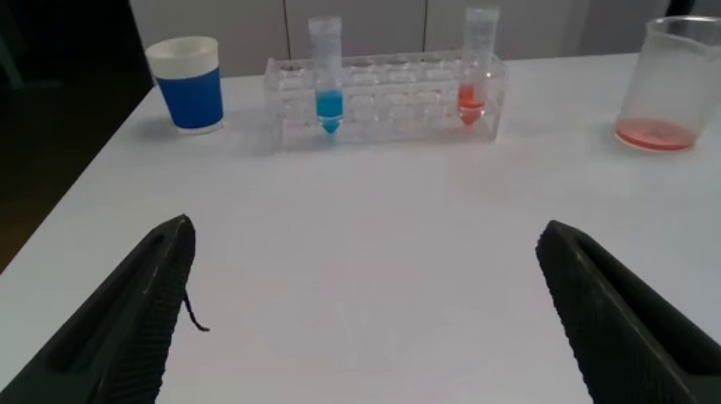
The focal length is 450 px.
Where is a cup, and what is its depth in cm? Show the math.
Position in the image: (184, 61)
Edges: (180, 38), (188, 133)
Span in pixels = sqrt((188 - 180)^2 + (133 - 38)^2) = 95 px
Physical span: about 10.6 cm
Depth = focal length * physical span / span in pixels = 450 * 10.6 / 95 = 50.2 cm
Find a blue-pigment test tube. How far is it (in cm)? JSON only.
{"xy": [324, 25], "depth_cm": 41.9}
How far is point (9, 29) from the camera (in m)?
3.06
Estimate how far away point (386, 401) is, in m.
0.25
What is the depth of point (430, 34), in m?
1.29
